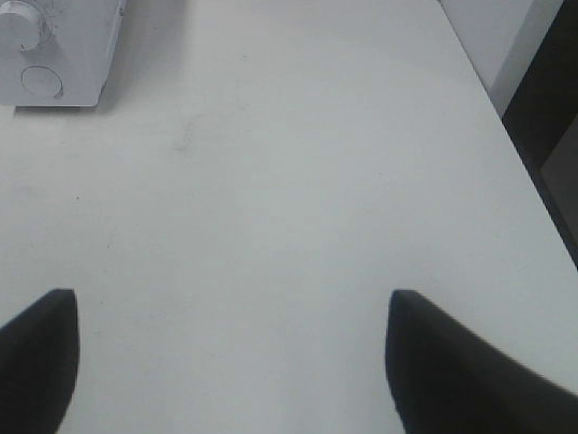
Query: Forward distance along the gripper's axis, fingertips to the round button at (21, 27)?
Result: about 13.8 inches
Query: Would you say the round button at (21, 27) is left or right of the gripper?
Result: left
